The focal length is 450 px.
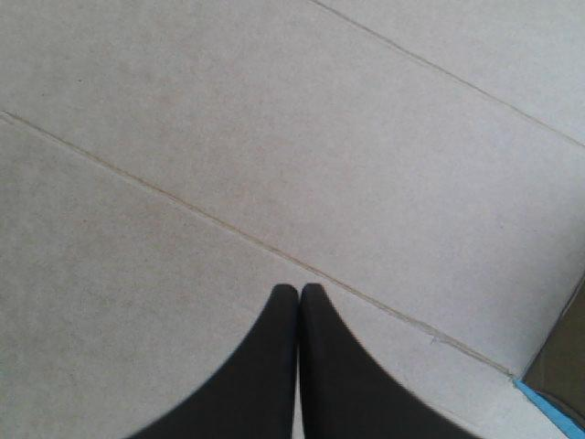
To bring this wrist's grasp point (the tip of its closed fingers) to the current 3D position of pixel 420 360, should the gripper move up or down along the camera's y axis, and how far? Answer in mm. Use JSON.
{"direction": "down", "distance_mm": 41}

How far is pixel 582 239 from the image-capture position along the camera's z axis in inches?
7.77

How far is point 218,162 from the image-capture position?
0.19 m

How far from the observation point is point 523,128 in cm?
19.0

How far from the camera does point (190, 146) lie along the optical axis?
19.1 centimetres

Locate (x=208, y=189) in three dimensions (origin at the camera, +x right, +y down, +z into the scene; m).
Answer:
(-0.035, -0.004, 0.193)

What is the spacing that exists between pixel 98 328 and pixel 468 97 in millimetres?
188

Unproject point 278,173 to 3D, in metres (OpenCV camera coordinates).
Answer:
(-0.006, -0.011, 0.193)

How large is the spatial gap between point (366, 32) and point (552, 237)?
118 mm

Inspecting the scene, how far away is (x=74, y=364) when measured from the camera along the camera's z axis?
0.666ft

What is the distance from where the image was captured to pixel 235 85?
18.8 centimetres

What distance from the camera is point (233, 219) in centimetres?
19.5

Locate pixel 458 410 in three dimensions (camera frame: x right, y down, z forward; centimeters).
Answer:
(7.6, 9.6, 20.7)

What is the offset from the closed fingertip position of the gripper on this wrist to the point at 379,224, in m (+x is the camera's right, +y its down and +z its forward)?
(0.037, -0.021, 0.073)

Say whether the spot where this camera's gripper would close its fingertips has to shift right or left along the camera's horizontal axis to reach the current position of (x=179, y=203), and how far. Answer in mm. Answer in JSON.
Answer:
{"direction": "left", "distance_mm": 50}

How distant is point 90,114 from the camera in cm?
18.9

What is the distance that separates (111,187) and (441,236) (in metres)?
0.14

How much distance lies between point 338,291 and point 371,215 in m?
0.04

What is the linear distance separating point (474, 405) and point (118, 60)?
216mm

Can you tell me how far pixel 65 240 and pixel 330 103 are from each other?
0.418ft

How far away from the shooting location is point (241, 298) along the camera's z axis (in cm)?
20.0

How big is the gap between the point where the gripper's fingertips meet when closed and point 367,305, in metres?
0.09
